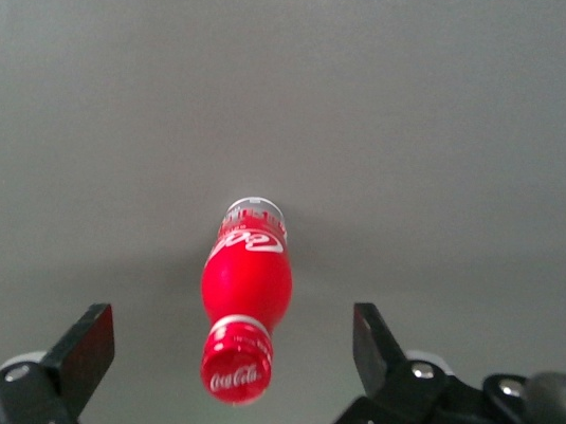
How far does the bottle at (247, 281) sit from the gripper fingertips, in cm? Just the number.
5.0

